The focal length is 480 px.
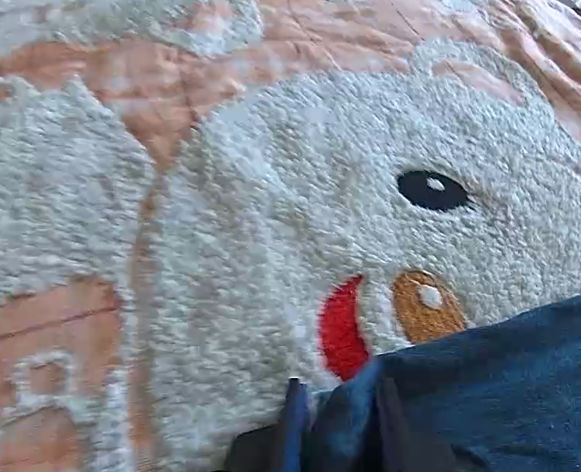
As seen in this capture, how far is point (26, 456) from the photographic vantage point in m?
0.10

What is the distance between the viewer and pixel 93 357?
0.12 m

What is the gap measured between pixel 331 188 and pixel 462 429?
0.328 feet

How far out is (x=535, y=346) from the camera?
0.13 m

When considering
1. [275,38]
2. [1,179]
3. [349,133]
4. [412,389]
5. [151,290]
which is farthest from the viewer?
[275,38]

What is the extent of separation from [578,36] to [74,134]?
0.42 m

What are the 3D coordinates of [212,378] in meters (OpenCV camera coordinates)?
(-0.021, 0.038, 0.123)

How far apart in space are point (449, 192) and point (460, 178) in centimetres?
1.3

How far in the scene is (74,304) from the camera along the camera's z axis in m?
0.13

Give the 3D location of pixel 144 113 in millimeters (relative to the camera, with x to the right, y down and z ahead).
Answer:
(-62, -53, 194)

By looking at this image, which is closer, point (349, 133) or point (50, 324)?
point (50, 324)

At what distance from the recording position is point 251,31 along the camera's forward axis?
0.844 ft

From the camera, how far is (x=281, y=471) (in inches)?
3.13

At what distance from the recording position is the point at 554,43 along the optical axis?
32.5 centimetres

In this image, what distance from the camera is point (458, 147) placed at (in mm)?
211

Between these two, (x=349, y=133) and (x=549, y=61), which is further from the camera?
(x=549, y=61)

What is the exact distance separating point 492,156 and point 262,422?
164 mm

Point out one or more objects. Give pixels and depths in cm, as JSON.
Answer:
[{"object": "bedspread", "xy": [256, 173], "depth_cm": 17.7}]
